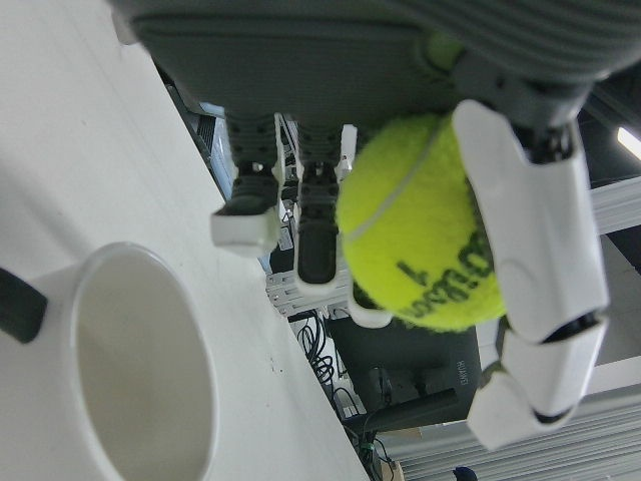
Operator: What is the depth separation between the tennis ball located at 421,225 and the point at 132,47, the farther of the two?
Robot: 0.342 m
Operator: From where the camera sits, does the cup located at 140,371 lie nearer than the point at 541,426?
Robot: no
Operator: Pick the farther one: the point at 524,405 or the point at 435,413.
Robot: the point at 435,413
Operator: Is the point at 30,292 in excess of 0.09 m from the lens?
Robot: yes
